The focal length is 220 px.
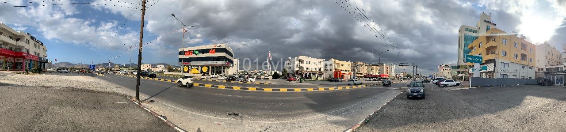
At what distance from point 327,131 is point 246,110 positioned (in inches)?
217

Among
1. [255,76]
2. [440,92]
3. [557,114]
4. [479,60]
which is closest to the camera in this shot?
[557,114]

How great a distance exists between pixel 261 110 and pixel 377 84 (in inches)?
1684

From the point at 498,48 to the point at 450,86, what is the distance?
15.0m

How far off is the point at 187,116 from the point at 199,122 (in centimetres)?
139

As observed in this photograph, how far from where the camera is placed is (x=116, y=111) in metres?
9.80

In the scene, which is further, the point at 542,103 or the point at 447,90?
the point at 447,90

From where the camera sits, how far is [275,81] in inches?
2221

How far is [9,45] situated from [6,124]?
7029cm

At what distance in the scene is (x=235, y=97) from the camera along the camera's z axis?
58.4 ft

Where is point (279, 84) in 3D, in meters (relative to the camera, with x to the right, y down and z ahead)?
(-0.64, 3.26, 38.03)

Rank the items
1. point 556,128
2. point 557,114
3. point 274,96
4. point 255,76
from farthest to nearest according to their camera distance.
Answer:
point 255,76, point 274,96, point 557,114, point 556,128

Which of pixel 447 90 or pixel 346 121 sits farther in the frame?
pixel 447 90

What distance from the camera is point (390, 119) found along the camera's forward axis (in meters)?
9.91

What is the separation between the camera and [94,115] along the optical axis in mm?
8703

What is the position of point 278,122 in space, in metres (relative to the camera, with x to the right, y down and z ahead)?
(-0.21, 2.57, 10.01)

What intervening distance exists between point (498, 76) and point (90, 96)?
56933 millimetres

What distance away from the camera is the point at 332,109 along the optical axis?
13477 millimetres

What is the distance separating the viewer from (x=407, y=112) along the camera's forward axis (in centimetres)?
1174

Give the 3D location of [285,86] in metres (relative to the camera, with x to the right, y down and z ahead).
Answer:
(0.38, 3.20, 34.94)

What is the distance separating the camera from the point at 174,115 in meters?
10.6

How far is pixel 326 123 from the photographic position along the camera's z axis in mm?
9703

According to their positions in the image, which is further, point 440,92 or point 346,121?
point 440,92
